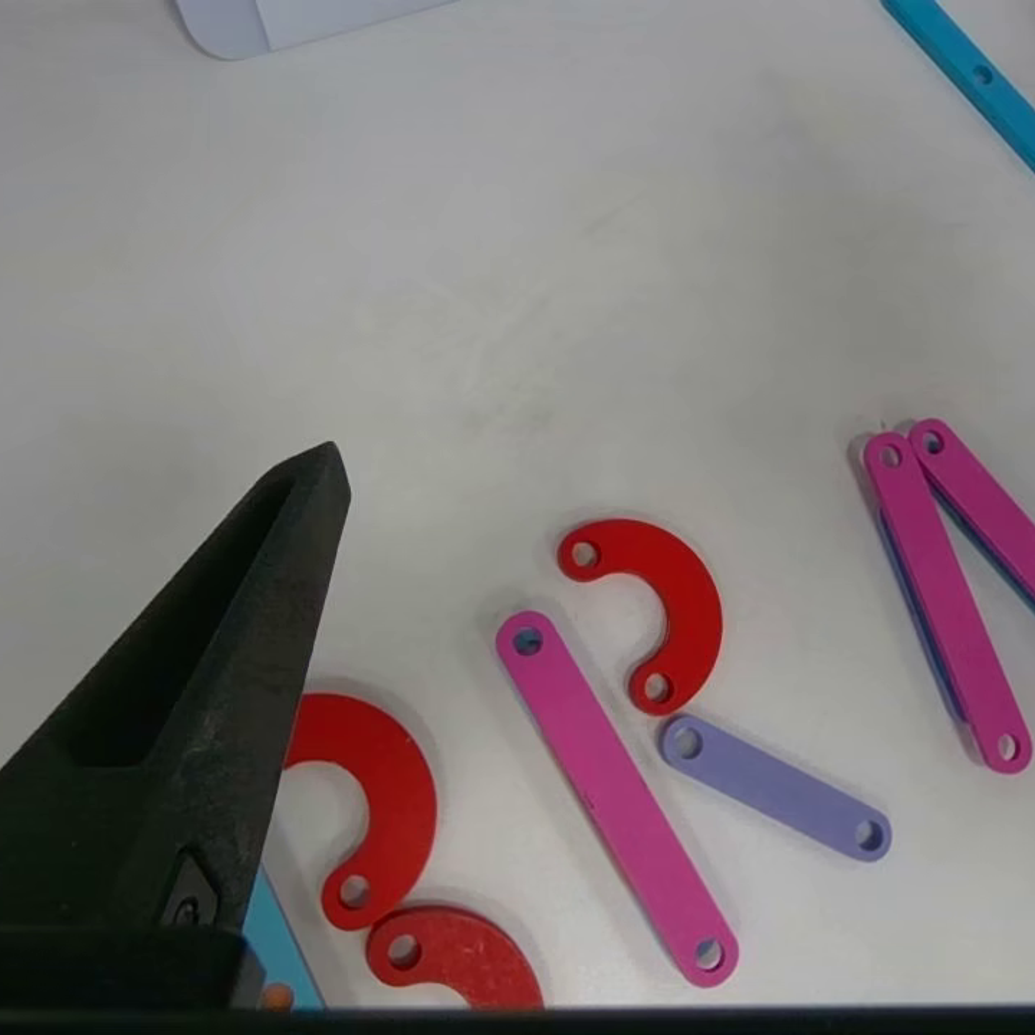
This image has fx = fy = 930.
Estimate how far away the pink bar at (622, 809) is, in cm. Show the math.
Physical span: about 13.0 cm
Opposite edges: (510, 616), (722, 981)
Span in pixels = sqrt((722 - 510)^2 + (981 - 616)^2) = 422 px
Distance = focal length * physical span / span in pixels = 930 * 13.0 / 422 = 28.6 cm
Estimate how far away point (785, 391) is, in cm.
35.2
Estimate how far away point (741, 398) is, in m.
0.346
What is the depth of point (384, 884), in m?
0.270
